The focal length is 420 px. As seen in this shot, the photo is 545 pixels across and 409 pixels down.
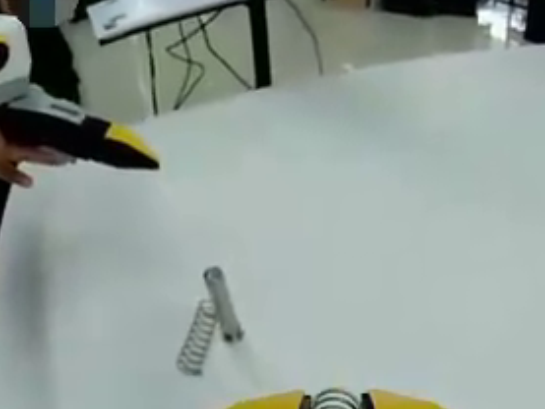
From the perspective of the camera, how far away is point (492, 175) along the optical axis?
1.239 ft

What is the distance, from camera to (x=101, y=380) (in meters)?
0.241

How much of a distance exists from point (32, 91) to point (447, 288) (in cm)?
34.5

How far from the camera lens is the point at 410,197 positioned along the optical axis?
363mm

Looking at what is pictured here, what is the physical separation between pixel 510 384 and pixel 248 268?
20.2 centimetres

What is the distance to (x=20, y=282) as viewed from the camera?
1.063 ft

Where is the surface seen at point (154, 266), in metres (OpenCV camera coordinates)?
(-0.096, 0.049, 0.326)

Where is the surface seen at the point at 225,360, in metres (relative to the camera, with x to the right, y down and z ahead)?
(-0.031, 0.097, 0.247)

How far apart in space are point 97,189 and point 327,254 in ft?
0.888

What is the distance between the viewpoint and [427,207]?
1.143 ft

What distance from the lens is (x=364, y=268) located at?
0.298 metres

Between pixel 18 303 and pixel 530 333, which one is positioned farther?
pixel 18 303

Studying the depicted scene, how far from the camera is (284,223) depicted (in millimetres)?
352

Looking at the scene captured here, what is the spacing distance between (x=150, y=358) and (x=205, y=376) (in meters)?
0.041

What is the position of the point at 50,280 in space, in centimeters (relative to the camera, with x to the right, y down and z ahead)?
(-19.6, 6.4, 32.4)

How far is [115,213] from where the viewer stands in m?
0.393

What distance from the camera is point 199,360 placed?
0.815ft

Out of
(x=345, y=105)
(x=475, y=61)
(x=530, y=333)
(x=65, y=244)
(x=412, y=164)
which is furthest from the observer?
(x=475, y=61)

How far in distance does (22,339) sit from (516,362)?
0.352 metres

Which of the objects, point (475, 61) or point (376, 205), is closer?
point (376, 205)

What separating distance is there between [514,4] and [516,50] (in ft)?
15.896

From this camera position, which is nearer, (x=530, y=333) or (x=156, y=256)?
(x=530, y=333)

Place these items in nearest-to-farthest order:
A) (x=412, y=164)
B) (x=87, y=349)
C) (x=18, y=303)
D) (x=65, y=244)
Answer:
(x=87, y=349) < (x=18, y=303) < (x=65, y=244) < (x=412, y=164)
